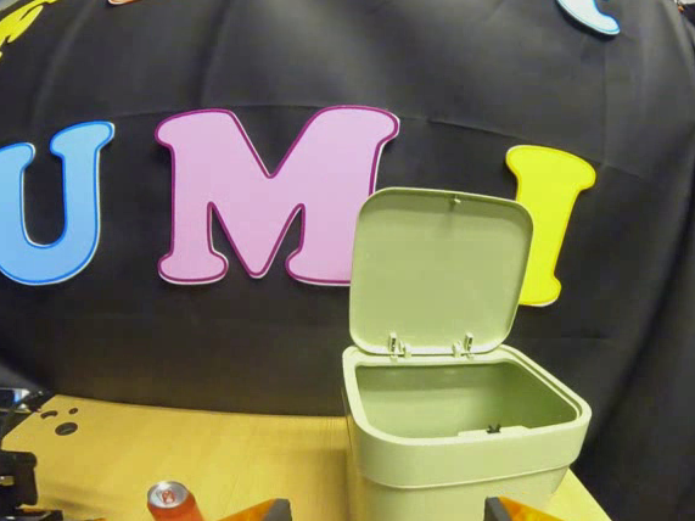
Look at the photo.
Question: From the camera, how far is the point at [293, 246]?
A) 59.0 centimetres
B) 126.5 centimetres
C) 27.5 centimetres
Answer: A)

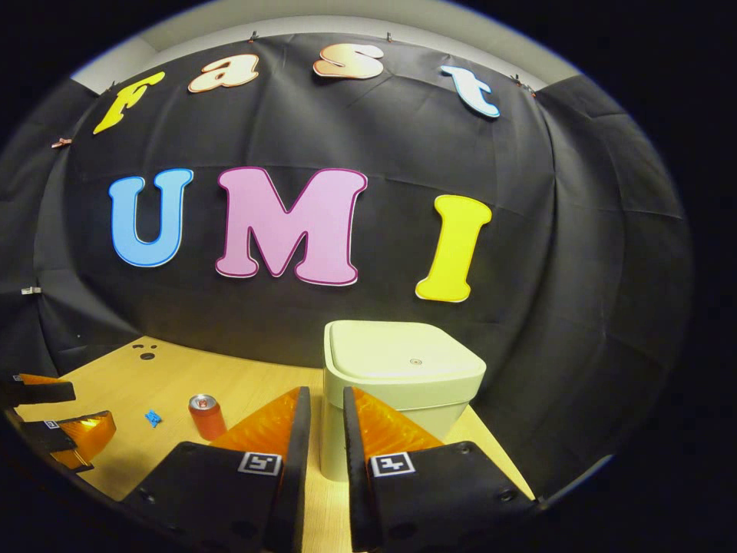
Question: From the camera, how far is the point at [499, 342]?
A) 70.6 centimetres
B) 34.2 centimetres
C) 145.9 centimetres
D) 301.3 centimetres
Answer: A)

